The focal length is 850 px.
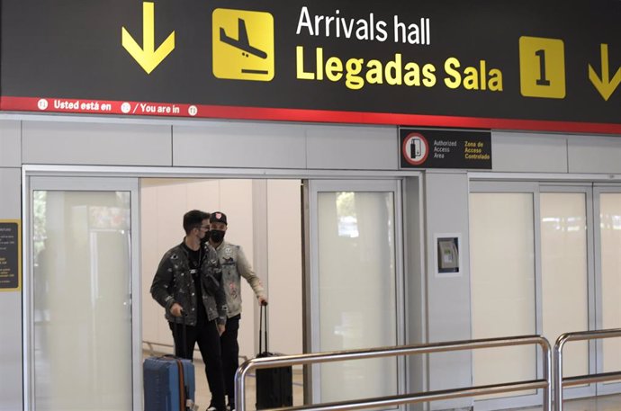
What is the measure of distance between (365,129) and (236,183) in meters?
3.57

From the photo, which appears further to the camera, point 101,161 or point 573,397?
point 573,397

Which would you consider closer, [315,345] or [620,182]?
[315,345]

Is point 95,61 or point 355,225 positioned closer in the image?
point 95,61

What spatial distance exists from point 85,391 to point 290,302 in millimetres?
3988

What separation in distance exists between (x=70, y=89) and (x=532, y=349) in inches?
182

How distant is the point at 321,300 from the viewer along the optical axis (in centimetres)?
686

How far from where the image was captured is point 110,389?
6102 mm

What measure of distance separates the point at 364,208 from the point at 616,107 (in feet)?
8.60

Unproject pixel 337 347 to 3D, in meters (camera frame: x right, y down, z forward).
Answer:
(0.22, 1.16, 6.93)

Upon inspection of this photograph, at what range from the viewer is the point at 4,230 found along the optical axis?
5660mm

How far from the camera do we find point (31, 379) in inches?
227

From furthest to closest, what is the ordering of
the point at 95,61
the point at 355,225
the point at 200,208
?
1. the point at 200,208
2. the point at 355,225
3. the point at 95,61

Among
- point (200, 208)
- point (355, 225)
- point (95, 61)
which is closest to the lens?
point (95, 61)

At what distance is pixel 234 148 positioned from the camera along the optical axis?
20.8 ft

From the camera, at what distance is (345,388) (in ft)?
22.9

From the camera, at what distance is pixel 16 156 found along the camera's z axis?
18.8 ft

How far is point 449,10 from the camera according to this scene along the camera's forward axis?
7133mm

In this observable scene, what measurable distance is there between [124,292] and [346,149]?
2034mm

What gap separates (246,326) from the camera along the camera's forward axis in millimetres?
10039

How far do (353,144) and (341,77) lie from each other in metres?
0.53

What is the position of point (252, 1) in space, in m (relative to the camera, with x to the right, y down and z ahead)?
(-0.44, -1.54, 6.40)

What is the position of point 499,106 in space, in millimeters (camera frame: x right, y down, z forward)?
(1618, -845, 7242)
